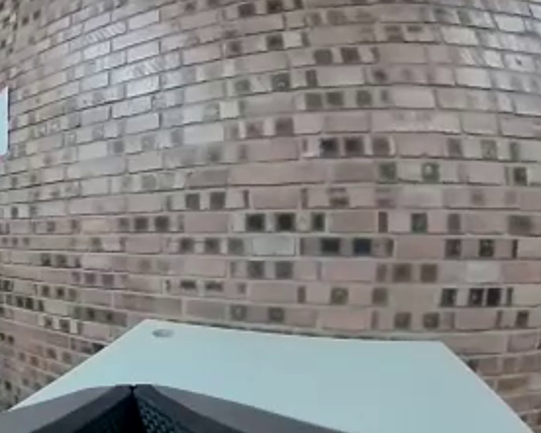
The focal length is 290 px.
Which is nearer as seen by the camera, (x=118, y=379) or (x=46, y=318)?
(x=118, y=379)

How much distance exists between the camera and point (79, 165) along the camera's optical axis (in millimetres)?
810

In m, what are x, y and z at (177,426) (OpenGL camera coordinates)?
(-0.022, -0.060, -0.071)

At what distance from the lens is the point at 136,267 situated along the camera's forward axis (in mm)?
792

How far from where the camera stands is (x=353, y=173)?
2.559ft

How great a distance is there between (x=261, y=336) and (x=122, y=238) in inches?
19.07

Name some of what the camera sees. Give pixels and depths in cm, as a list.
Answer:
- table (324, 384): 51.9 cm

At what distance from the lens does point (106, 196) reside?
2.634ft

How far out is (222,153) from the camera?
0.792 metres

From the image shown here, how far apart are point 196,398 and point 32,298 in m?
1.109

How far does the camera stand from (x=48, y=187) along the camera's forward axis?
0.811 metres

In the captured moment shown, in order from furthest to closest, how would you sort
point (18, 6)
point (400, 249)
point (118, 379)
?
1. point (18, 6)
2. point (400, 249)
3. point (118, 379)

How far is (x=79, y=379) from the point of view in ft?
1.317

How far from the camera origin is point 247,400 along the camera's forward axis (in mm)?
442

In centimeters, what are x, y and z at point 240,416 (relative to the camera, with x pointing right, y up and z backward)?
(-0.5, -6.0, -8.2)

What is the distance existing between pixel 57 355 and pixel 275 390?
32.81 inches

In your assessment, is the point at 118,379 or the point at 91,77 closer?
the point at 118,379

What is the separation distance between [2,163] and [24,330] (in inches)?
27.42
